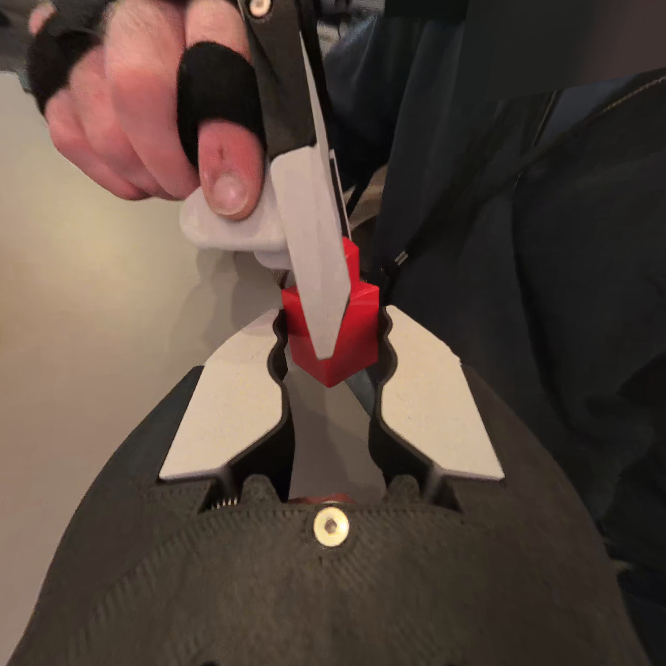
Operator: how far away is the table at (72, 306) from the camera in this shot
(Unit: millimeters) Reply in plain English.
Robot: The estimated depth of the table at (72, 306) from the camera is 260 mm.
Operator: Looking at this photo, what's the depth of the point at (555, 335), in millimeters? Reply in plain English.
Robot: In camera coordinates, the point at (555, 335) has a depth of 231 mm.
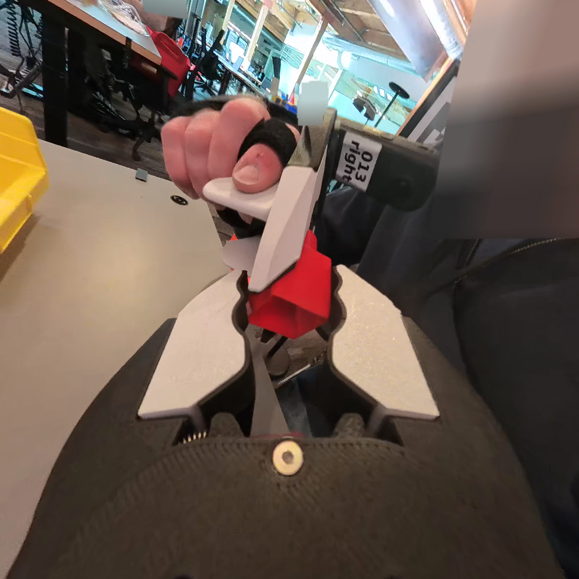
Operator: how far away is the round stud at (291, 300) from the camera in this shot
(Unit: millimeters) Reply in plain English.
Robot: The estimated depth of the round stud at (291, 300) from the camera is 104 mm.
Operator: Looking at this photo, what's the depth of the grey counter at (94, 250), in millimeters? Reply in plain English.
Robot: In camera coordinates, the grey counter at (94, 250) has a depth of 320 mm.
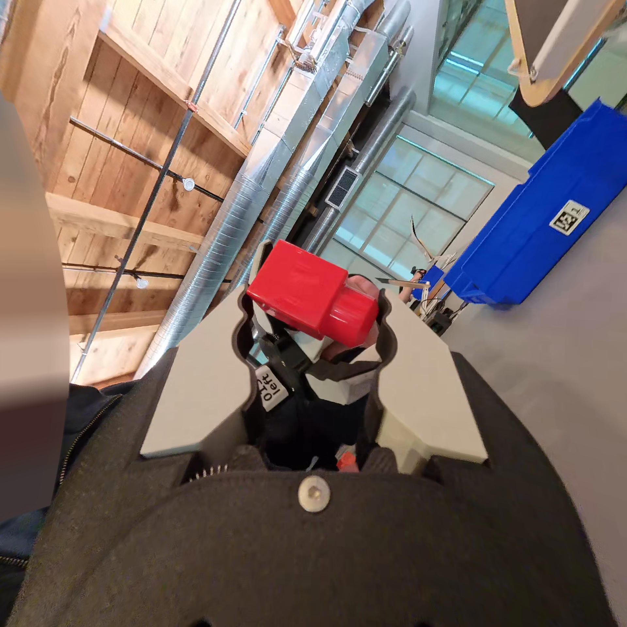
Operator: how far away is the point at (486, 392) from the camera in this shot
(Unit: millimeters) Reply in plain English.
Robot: The estimated depth of the point at (486, 392) from the camera is 75 mm.
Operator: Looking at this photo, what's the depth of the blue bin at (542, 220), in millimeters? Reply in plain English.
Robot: In camera coordinates, the blue bin at (542, 220) has a depth of 385 mm.
